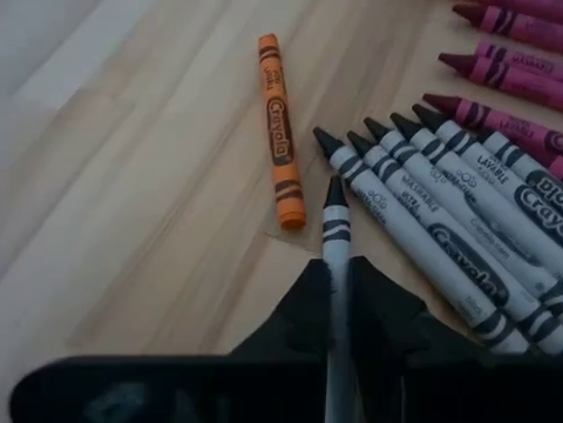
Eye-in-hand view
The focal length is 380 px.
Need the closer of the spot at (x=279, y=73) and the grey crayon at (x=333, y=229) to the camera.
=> The grey crayon at (x=333, y=229).
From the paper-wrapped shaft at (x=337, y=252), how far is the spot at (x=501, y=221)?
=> 4.8 centimetres.
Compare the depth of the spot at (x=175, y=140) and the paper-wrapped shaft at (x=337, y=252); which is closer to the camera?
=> The paper-wrapped shaft at (x=337, y=252).
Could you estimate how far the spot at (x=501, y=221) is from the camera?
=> 10.3 centimetres.
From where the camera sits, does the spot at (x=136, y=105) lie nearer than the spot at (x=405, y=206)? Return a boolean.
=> False
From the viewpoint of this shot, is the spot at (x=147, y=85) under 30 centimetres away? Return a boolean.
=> True
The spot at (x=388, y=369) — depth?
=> 6.6 centimetres.
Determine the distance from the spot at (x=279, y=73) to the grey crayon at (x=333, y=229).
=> 6.1 centimetres.
